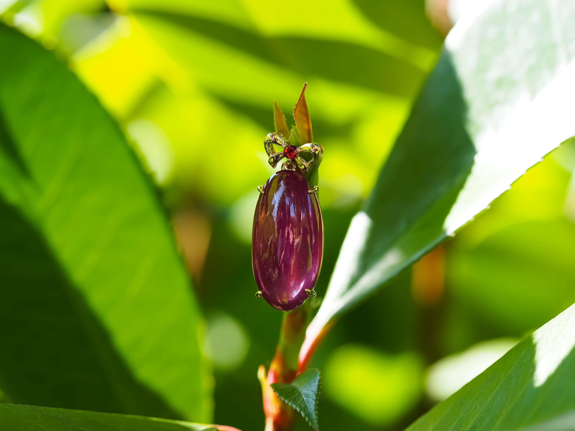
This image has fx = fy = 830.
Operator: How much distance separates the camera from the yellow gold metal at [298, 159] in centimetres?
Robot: 12.2
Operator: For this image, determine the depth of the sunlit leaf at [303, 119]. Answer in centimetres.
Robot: 11.4
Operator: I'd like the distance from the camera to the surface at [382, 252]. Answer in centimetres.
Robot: 12.9
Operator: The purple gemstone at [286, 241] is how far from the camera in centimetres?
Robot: 12.1
